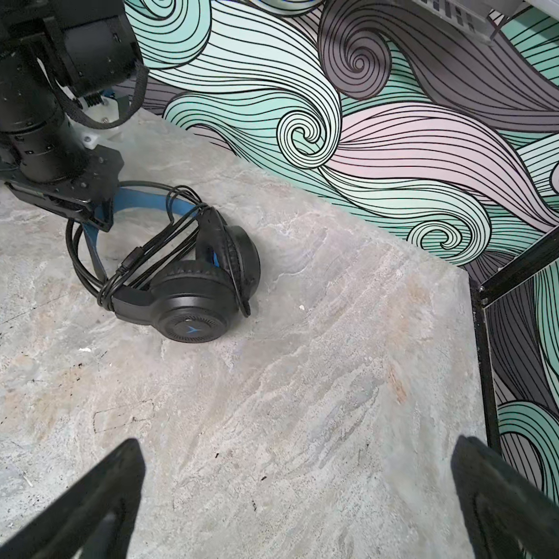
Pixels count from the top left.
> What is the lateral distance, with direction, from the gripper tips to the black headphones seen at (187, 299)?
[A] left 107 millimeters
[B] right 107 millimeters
A
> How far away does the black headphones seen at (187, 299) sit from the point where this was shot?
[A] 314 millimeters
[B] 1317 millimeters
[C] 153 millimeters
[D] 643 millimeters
A
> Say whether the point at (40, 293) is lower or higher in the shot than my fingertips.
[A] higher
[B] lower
A
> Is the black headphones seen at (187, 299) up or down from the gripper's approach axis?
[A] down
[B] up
A
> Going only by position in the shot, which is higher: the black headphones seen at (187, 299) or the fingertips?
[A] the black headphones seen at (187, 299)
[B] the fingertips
A
